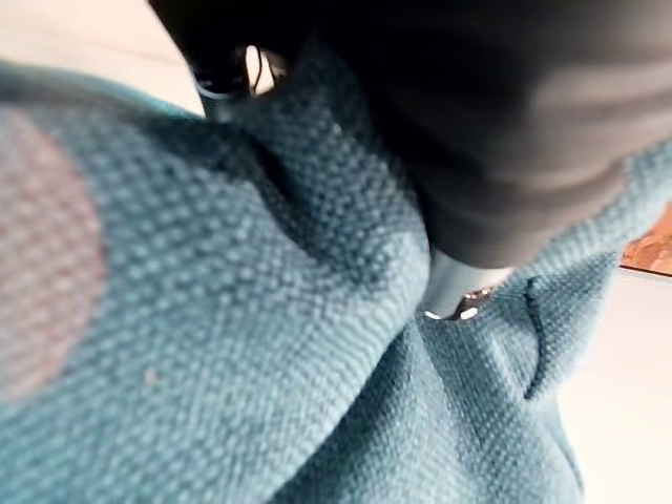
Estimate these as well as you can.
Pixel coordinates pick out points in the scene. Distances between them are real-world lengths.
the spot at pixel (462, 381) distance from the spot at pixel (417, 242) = 0.052 m
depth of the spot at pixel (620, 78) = 0.042 m
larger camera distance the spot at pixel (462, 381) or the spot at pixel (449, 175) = the spot at pixel (462, 381)
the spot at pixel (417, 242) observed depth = 0.066 m
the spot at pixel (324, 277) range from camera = 0.062 m
